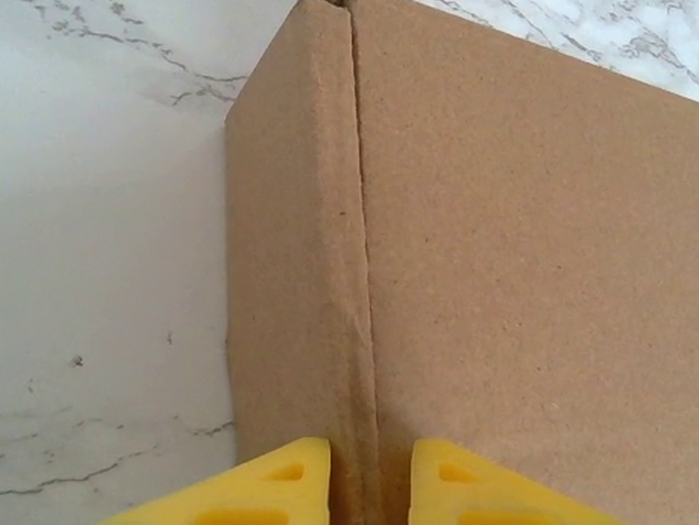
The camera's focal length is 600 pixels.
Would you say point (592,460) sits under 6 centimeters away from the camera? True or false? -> false
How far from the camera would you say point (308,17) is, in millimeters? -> 98 millimeters
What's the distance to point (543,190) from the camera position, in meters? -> 0.115 meters
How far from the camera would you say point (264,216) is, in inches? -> 4.4 inches
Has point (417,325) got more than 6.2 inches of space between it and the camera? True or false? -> false
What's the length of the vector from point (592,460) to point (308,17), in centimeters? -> 9.5 centimeters
